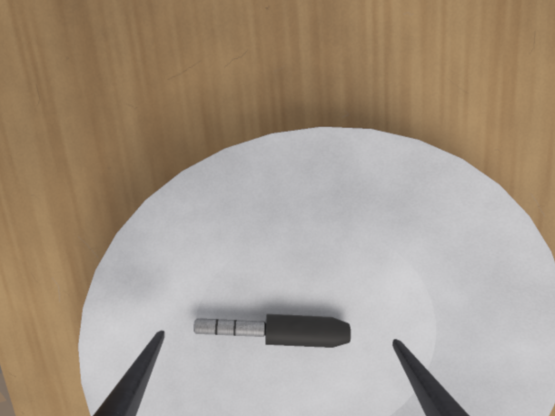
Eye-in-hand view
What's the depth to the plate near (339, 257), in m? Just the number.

0.159

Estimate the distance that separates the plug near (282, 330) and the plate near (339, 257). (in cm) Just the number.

3.7

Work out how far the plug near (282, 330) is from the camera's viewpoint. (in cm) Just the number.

15.3

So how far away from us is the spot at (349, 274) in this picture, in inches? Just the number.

6.4

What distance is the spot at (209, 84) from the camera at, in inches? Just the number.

5.6

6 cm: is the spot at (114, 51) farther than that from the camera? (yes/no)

yes

